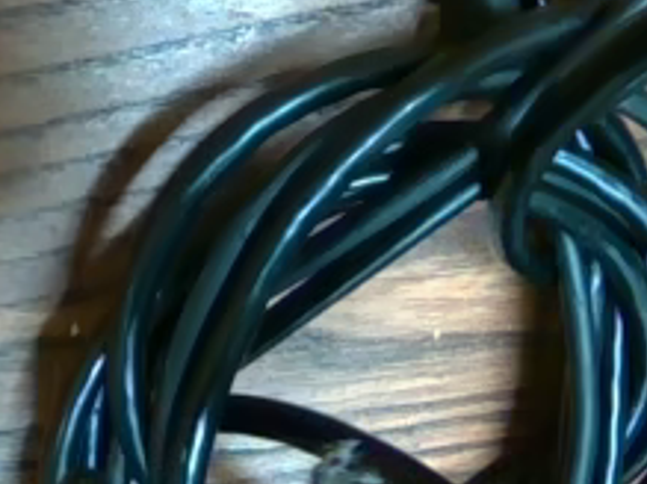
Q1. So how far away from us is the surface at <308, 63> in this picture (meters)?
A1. 0.134

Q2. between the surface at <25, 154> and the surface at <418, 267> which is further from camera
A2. surface at <418, 267>

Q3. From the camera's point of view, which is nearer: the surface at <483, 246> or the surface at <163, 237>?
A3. surface at <163, 237>

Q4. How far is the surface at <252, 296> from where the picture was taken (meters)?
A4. 0.114

